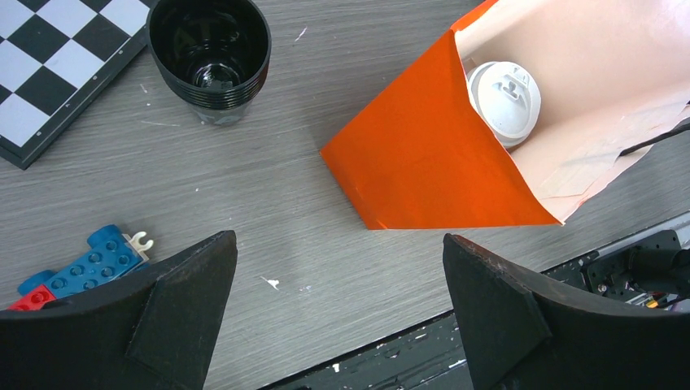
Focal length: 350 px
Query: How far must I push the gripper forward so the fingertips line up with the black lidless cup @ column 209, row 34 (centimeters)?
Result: Roughly 23.3 cm.
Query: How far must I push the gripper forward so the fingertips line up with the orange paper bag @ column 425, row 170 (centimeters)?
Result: Roughly 8.7 cm.
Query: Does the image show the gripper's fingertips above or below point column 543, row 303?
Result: Above.
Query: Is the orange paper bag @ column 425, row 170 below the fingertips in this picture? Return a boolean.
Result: False.
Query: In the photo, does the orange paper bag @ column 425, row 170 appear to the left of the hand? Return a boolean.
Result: False
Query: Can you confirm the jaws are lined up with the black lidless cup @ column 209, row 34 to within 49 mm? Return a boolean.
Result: False
